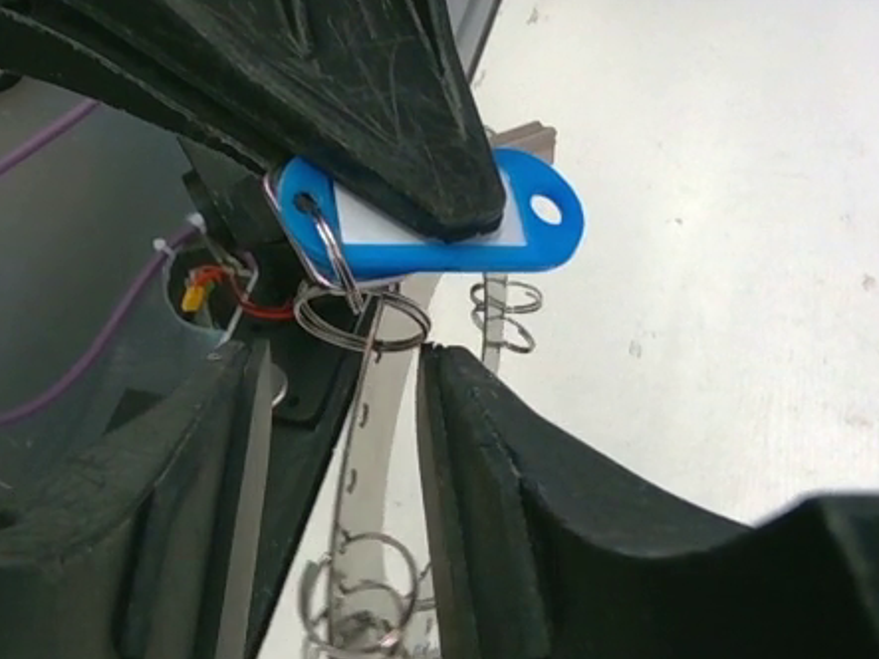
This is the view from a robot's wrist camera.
* **left/right shift for the blue plastic key tag located at (518, 229):** 2.8 cm to the right.
* **the blue plastic key tag located at (518, 229) forward separation from the jaw tips along the tool axis:** 0.6 cm.
